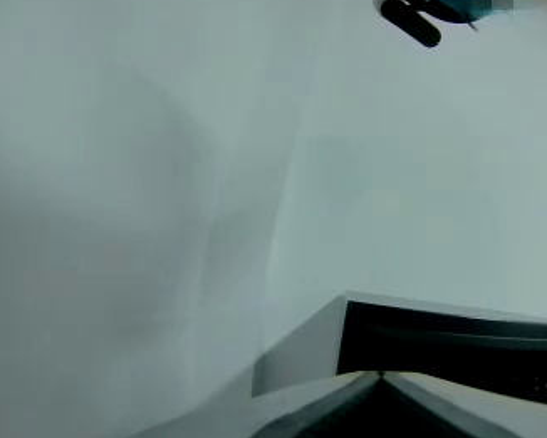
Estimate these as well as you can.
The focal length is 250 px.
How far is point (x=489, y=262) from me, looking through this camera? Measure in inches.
Roughly 17.9 inches.

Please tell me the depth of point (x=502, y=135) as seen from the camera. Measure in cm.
Roughly 49.4 centimetres.

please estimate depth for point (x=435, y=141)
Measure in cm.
Roughly 53.6 centimetres.

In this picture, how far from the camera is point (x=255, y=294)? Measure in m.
Roughly 0.537 metres.

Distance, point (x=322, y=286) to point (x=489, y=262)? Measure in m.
Roughly 0.421 metres.

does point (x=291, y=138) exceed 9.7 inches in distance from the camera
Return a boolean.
True

